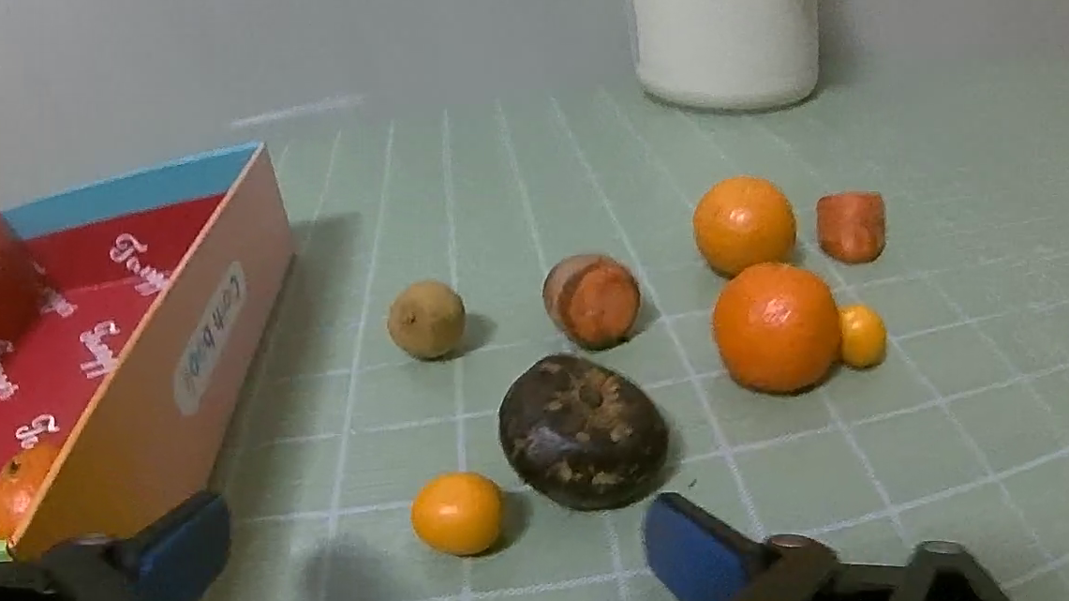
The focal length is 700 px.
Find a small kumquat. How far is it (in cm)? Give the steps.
Position in the image: (456, 513)
Endpoints: (410, 514), (504, 514)
Span in pixels = 504 - 410 = 94 px
Real span ≈ 2.3 cm
Depth = focal length · real span / span in pixels = 700 · 2.3 / 94 = 17.1 cm
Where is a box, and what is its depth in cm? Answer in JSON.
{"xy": [215, 360], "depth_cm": 22.7}
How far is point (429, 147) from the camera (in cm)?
42.7
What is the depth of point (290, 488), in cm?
20.4
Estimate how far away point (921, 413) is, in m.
0.171
